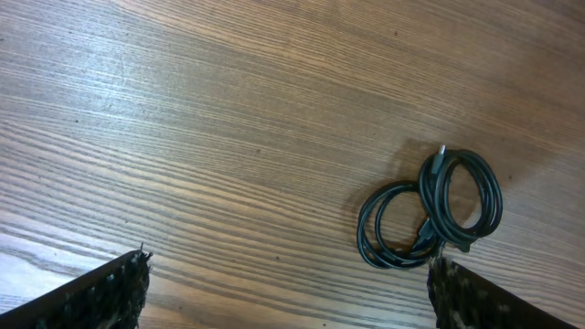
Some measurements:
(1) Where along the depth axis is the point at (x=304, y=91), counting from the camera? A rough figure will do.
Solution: Estimated at 30 cm.
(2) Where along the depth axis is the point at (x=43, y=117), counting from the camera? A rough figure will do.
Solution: Estimated at 26 cm.
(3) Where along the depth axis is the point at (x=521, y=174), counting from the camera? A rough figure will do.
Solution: Estimated at 34 cm.
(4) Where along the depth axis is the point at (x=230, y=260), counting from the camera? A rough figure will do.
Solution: Estimated at 29 cm.
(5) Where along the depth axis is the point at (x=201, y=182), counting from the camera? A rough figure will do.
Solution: Estimated at 28 cm.
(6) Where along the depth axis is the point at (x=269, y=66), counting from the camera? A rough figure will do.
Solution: Estimated at 29 cm.
